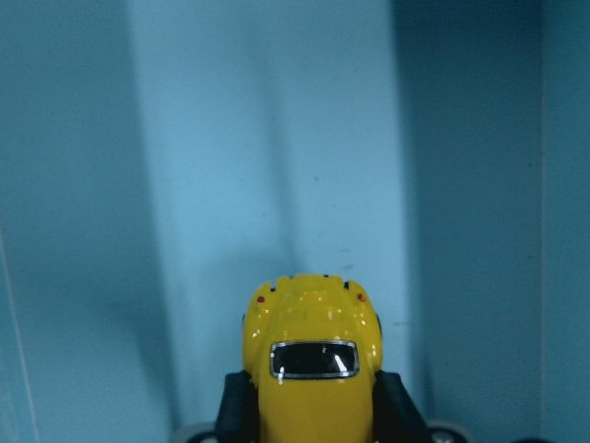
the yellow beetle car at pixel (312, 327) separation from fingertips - 1.4 inches
